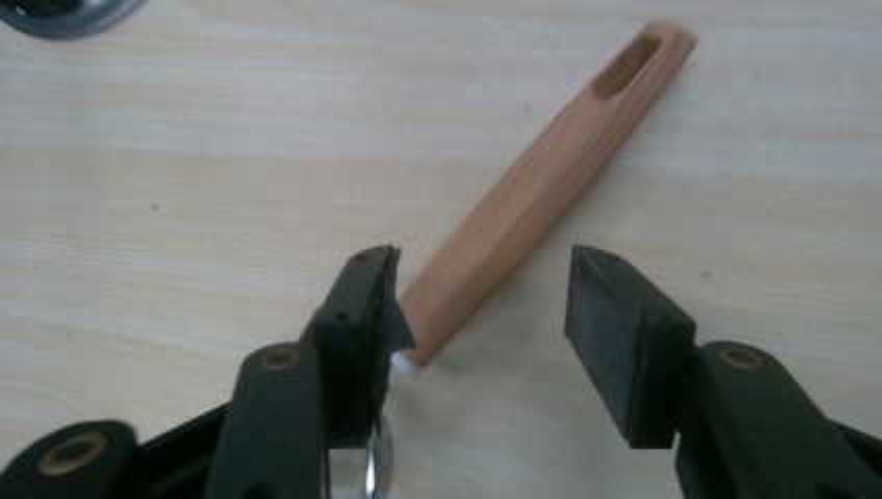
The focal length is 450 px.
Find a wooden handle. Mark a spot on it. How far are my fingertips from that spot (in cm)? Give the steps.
Where the fingertips would meet: pixel (476, 275), depth ≈ 11.2 cm
Wooden handle: pixel (541, 196), depth ≈ 13.7 cm
Ahead = object depth - fingertip depth = 13.7 - 11.2 = 2.5 cm
Right of the fingertips ≈ 2.2 cm
Down from the fingertips ≈ -2.2 cm
Distance = sqrt(ahead^2 + right^2 + down^2) = sqrt(2.5^2 + 2.2^2 + (-2.2)^2) = 4.0 cm
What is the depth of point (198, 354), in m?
0.201
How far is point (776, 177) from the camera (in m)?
0.131
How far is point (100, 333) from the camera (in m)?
0.217
